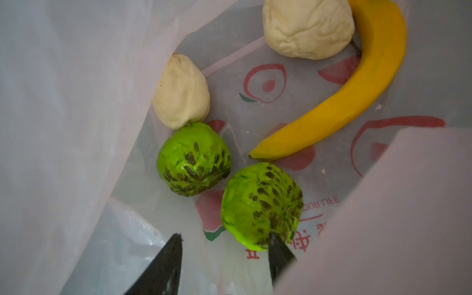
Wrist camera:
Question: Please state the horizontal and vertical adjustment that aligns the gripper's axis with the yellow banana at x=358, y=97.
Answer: right by 12.3 centimeters, up by 5.8 centimeters

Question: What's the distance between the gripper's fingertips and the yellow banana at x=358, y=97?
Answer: 16.3 centimeters

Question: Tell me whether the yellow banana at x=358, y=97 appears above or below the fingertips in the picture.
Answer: above

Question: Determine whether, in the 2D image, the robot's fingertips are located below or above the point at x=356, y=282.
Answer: above

